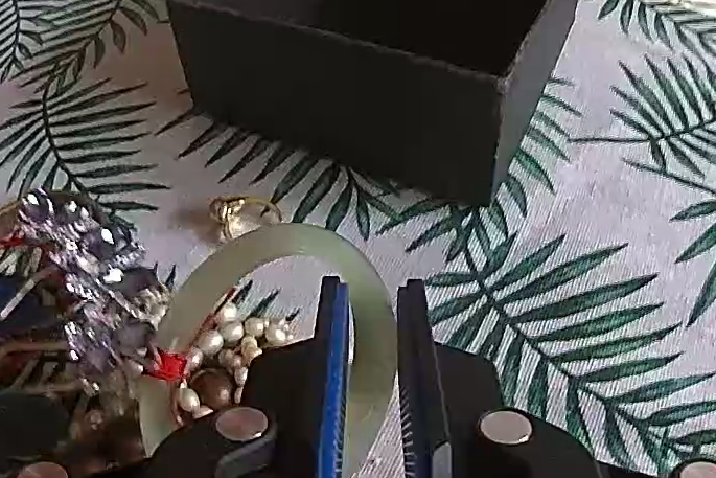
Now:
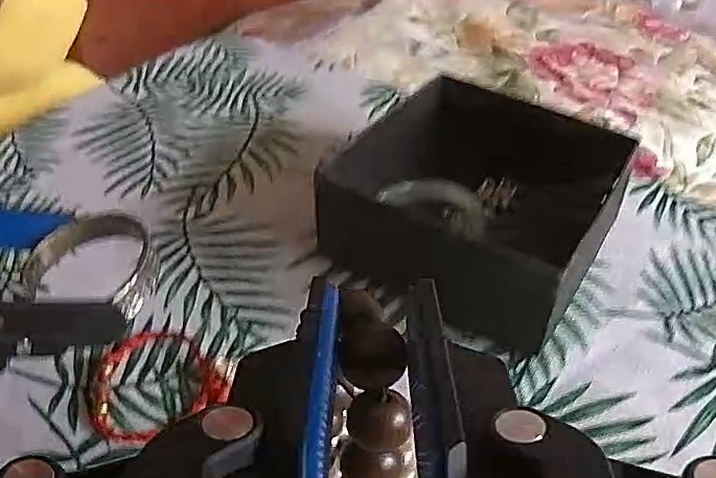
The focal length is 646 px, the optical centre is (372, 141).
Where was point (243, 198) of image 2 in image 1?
[112, 60]
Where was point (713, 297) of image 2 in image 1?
[708, 114]
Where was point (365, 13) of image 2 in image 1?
out of view
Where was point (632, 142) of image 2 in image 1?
out of view
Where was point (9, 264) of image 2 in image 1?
out of view
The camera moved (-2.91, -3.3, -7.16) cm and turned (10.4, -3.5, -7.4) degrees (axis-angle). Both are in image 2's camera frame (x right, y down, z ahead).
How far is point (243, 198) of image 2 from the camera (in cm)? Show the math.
In image 1: (112, 60)
Lens distortion: too large to triangulate
Depth ≈ 37.5 cm
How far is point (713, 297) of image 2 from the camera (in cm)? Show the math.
In image 1: (708, 114)
Lens distortion: too large to triangulate
Depth ≈ 30.8 cm
